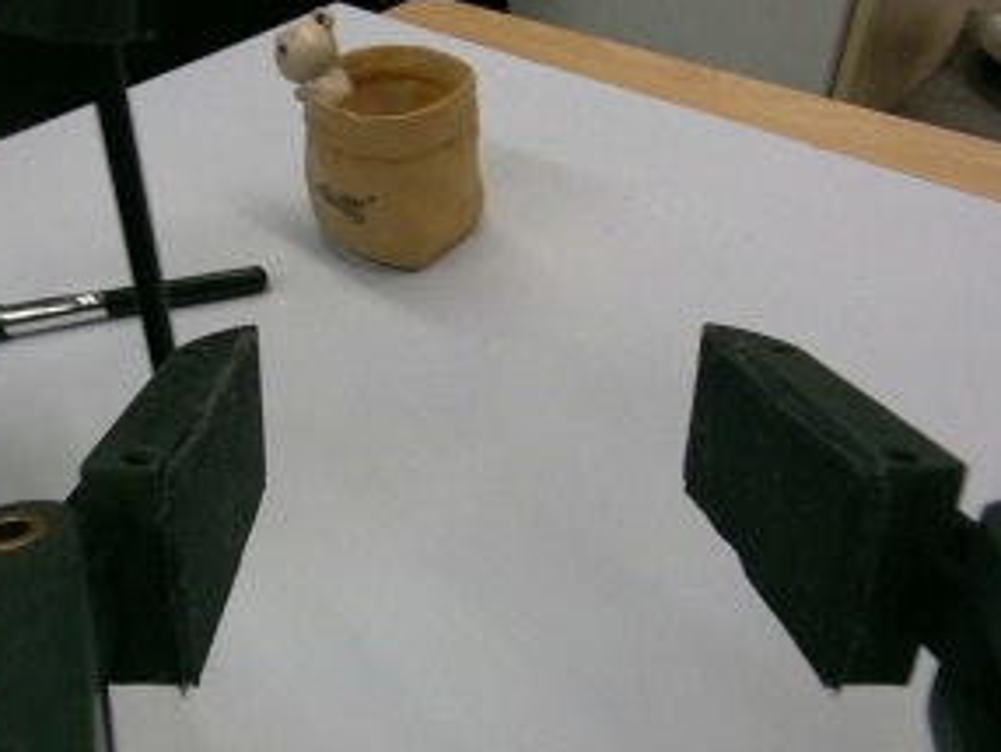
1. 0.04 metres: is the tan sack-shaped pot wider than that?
yes
